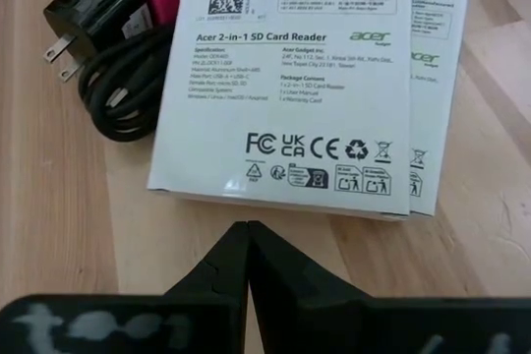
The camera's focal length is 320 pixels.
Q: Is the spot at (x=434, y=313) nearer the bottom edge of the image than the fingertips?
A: yep
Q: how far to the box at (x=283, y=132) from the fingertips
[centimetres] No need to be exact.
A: 4 centimetres
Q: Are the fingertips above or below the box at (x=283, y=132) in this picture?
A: below
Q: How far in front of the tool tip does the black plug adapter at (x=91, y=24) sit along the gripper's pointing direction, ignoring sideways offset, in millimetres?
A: 54 millimetres
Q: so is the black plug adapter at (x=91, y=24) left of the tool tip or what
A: yep
